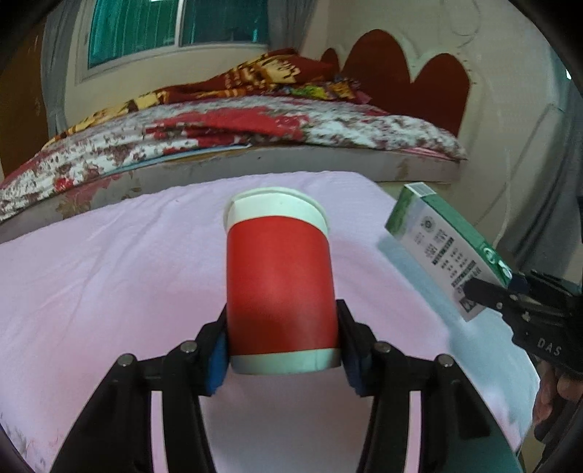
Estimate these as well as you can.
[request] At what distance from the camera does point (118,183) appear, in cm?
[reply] Looking through the camera, point (118,183) is about 32.3 centimetres away.
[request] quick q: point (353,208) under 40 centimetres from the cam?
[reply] yes
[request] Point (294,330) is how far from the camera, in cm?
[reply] The camera is separated from point (294,330) by 8.0 centimetres.
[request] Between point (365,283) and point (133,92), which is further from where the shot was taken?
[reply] In terms of distance to the camera, between point (133,92) and point (365,283) the larger belongs to point (133,92).
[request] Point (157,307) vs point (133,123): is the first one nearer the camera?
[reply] yes
